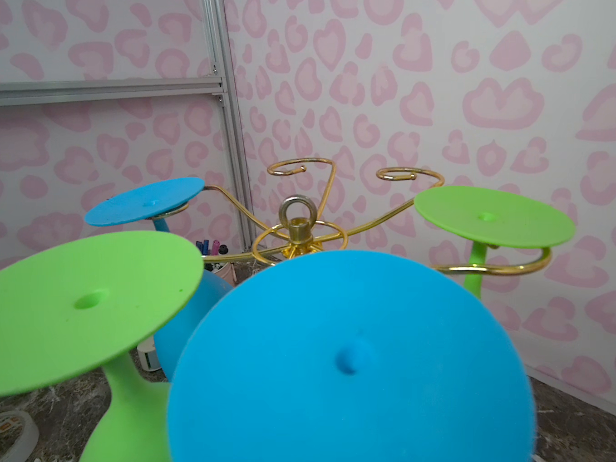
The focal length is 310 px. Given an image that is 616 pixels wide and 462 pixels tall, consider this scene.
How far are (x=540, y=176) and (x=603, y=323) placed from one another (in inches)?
8.43

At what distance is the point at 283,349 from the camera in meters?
0.072

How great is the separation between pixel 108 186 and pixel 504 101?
0.715 metres

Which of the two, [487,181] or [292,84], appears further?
[292,84]

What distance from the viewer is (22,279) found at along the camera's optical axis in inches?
4.91

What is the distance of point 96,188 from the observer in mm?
641

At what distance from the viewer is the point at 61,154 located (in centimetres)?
59.3

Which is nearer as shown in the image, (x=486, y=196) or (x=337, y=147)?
(x=486, y=196)

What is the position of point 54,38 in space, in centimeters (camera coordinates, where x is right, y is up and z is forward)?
(-40.6, 29.4, 54.5)

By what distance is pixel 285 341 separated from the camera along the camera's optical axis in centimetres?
7.3

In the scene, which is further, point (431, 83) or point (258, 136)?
point (258, 136)

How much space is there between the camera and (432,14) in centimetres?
41.1

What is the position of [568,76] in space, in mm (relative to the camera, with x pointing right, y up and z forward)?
(317, 177, 327)

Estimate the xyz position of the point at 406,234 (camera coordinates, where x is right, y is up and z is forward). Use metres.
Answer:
(0.188, -0.007, 0.555)

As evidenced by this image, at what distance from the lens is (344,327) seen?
0.073 meters

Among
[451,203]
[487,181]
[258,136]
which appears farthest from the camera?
[258,136]

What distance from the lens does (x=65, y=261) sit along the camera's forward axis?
13.4cm

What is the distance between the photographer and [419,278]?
82 mm

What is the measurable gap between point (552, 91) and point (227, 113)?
65.0cm

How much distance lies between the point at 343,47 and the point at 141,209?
1.511 feet

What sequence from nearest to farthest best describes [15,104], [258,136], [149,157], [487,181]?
[487,181] → [15,104] → [149,157] → [258,136]

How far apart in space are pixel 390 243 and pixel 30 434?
0.580 m

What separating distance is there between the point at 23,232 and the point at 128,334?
650 mm
